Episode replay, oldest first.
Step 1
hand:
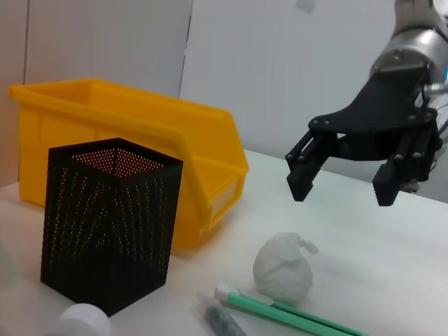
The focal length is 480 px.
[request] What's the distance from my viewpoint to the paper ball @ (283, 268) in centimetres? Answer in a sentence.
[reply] The paper ball @ (283, 268) lies at roughly 39.1 cm from the camera.
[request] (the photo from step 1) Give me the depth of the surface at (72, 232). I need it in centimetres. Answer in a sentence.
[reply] The surface at (72, 232) appears at a camera distance of 35.2 cm.
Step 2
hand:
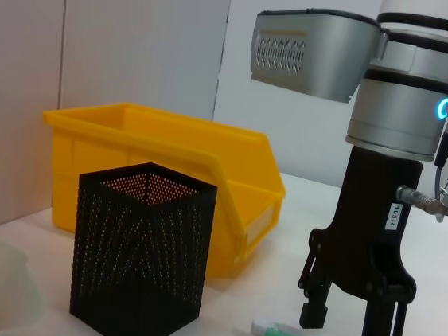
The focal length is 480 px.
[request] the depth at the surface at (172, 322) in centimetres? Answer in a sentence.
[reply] The estimated depth of the surface at (172, 322) from the camera is 35.7 cm.
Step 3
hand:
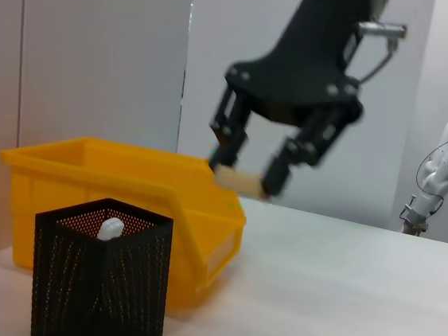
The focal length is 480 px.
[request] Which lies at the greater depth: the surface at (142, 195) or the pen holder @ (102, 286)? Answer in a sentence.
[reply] Looking at the surface at (142, 195) and the pen holder @ (102, 286), the one further back is the surface at (142, 195).
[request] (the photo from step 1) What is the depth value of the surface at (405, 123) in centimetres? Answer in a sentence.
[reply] The depth of the surface at (405, 123) is 34.8 cm.
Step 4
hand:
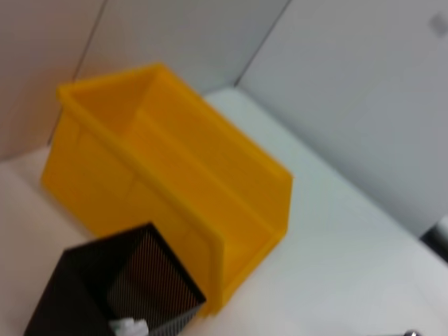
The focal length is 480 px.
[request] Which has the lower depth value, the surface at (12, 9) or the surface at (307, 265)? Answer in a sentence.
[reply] The surface at (12, 9) and the surface at (307, 265) differ in depth, and the closer of them is the surface at (12, 9).
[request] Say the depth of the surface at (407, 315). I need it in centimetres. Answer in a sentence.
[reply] The camera sees the surface at (407, 315) at a depth of 60.1 cm.
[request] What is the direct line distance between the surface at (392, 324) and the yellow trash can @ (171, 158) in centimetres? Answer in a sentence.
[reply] The straight-line distance between the surface at (392, 324) and the yellow trash can @ (171, 158) is 32.7 cm.
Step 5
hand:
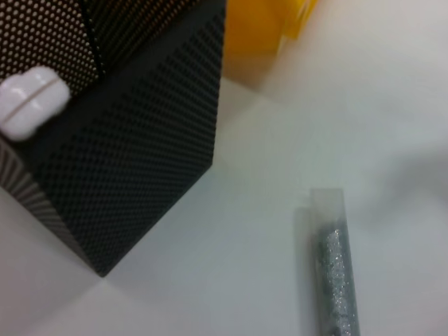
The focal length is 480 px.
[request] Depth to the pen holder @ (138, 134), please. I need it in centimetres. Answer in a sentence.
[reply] Relative to the camera, the pen holder @ (138, 134) sits at a depth of 14.3 cm.
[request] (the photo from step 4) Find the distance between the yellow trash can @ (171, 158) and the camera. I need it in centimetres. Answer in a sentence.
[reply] The depth of the yellow trash can @ (171, 158) is 52.2 cm.
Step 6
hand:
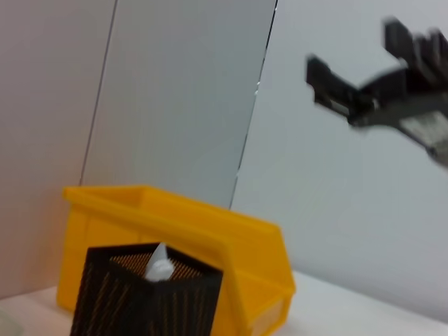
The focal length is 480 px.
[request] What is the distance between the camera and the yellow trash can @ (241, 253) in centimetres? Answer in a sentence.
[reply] Measured from the camera, the yellow trash can @ (241, 253) is 53.5 cm away.
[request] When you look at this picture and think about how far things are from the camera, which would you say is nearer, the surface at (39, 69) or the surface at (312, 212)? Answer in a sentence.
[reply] Between the surface at (39, 69) and the surface at (312, 212), the one that comes first in depth is the surface at (39, 69).
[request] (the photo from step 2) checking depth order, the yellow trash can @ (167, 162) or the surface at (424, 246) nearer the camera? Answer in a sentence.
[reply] When the yellow trash can @ (167, 162) and the surface at (424, 246) are compared by distance to the camera, the closer is the yellow trash can @ (167, 162).
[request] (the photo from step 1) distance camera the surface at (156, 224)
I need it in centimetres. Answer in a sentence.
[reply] The surface at (156, 224) is at a depth of 37.0 cm.
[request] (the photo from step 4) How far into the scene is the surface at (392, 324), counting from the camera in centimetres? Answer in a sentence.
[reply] The picture puts the surface at (392, 324) at a depth of 57.6 cm.
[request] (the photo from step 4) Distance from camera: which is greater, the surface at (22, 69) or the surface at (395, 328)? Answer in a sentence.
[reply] Comparing the surface at (395, 328) and the surface at (22, 69), the more distant object is the surface at (395, 328).
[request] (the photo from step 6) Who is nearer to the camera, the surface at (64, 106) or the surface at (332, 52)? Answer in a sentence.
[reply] Weighing the surface at (64, 106) against the surface at (332, 52) for camera distance, the nearer is the surface at (64, 106).
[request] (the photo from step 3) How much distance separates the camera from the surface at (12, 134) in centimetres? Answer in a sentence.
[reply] From the look of it, the surface at (12, 134) is 52.2 cm from the camera.
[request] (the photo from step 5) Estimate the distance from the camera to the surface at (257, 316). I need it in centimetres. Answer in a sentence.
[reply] The camera sees the surface at (257, 316) at a depth of 20.0 cm.
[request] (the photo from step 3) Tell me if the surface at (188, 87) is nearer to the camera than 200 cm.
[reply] yes
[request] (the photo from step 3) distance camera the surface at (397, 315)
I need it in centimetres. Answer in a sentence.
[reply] The camera sees the surface at (397, 315) at a depth of 50.2 cm.
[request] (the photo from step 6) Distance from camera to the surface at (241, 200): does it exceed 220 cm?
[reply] no
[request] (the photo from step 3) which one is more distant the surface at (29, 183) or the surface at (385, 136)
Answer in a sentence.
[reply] From the camera's viewpoint, the farther of the surface at (29, 183) and the surface at (385, 136) is the surface at (385, 136).
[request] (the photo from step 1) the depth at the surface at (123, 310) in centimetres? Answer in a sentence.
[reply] The range from the camera to the surface at (123, 310) is 36.7 cm.
